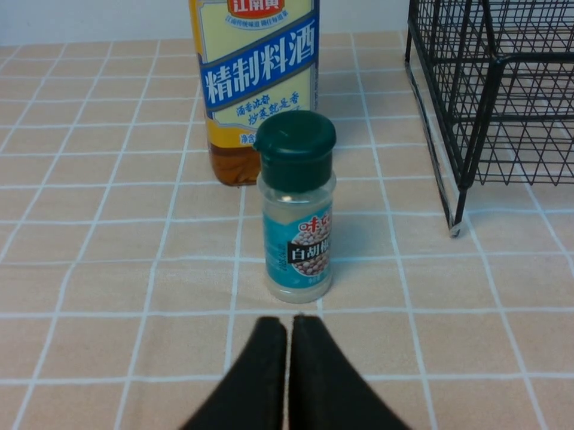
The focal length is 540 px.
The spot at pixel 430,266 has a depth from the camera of 32.0 centimeters.
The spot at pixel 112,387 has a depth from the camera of 26.6 centimeters.
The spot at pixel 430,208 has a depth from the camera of 35.9 centimeters.
